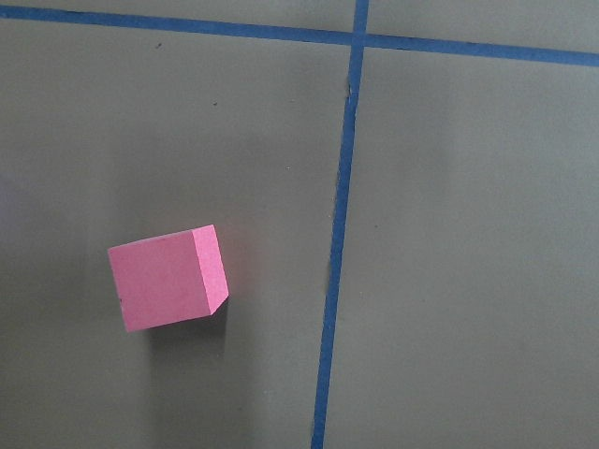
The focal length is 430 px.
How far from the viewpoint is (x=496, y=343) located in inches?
14.01

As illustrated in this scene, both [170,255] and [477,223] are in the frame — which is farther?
[477,223]

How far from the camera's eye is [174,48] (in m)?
0.35

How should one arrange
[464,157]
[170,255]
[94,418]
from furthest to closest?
[94,418] > [464,157] > [170,255]

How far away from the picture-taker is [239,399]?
36.5 centimetres

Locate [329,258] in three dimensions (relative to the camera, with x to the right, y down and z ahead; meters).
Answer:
(0.024, 0.029, 0.355)

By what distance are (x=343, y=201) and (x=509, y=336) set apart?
0.18m

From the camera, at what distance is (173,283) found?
29.8 centimetres

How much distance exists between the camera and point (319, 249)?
1.164ft

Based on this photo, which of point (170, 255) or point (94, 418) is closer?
point (170, 255)

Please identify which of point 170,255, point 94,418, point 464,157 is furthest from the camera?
point 94,418

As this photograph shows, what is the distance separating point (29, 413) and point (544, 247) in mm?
454

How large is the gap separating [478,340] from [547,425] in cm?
9.3

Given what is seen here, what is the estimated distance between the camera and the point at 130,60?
34.9 centimetres

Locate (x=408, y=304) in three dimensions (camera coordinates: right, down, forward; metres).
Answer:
(0.089, 0.067, 0.356)

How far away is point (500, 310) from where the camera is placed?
1.162 feet

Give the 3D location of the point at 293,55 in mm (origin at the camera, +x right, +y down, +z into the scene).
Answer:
(-6, -134, 345)

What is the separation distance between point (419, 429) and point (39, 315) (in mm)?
334

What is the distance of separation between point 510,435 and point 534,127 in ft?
0.83

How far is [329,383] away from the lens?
1.187 feet

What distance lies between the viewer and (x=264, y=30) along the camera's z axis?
1.129 feet

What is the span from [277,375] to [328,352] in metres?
0.05
